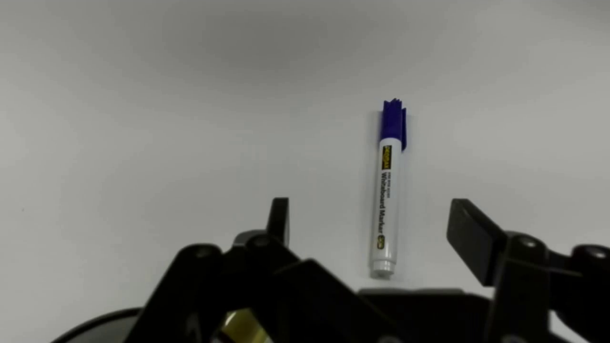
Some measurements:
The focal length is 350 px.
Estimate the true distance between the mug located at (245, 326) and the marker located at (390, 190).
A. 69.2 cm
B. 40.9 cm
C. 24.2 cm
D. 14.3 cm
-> D. 14.3 cm
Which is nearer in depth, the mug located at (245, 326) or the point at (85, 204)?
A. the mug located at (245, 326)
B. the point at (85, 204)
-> A. the mug located at (245, 326)
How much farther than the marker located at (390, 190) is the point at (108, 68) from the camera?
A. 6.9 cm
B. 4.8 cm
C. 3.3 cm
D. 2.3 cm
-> B. 4.8 cm
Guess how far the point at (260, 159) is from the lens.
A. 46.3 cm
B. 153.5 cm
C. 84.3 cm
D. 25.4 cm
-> D. 25.4 cm
